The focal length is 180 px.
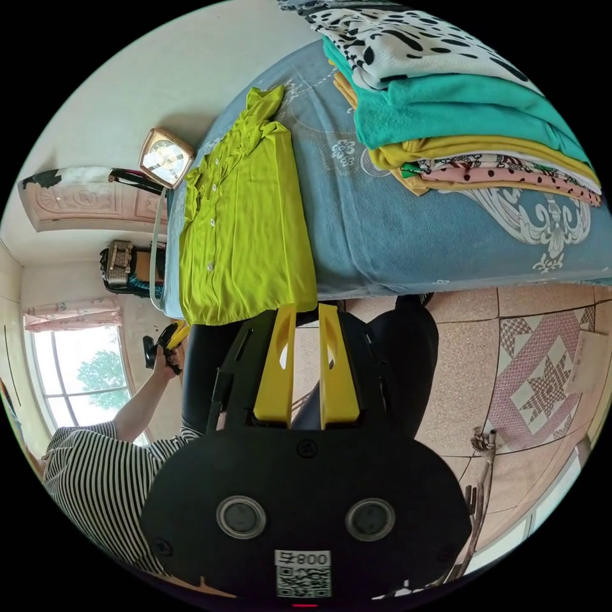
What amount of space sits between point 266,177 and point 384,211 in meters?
0.269

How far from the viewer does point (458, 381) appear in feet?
1.905

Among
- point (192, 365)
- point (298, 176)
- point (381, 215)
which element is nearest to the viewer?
point (381, 215)

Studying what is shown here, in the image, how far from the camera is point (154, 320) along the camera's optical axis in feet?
8.107

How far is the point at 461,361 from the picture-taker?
578mm

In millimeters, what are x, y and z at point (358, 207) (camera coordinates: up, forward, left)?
(132, 203, -63)

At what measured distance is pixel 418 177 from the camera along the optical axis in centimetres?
12.9

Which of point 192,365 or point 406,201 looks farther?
point 192,365

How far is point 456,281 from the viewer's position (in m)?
0.200

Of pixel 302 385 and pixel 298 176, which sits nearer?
pixel 298 176

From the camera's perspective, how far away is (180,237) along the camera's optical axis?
63.6 cm

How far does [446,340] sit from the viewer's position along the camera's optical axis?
626mm

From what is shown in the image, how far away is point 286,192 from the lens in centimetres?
25.0

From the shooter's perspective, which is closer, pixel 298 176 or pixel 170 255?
pixel 298 176

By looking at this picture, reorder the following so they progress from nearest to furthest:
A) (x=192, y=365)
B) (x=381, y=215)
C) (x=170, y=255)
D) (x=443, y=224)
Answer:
(x=443, y=224)
(x=381, y=215)
(x=192, y=365)
(x=170, y=255)

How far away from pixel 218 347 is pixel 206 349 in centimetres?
3.6

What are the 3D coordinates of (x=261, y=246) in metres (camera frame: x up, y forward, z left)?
(0.119, 0.317, 0.089)

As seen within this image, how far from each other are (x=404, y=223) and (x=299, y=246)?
0.468 ft

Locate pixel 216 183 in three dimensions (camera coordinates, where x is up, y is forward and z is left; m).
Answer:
(0.434, 0.474, 0.318)

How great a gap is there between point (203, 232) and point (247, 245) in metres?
0.322

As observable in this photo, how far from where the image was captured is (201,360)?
1.448ft

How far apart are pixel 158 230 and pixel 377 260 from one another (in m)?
1.437

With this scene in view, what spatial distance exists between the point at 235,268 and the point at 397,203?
334mm
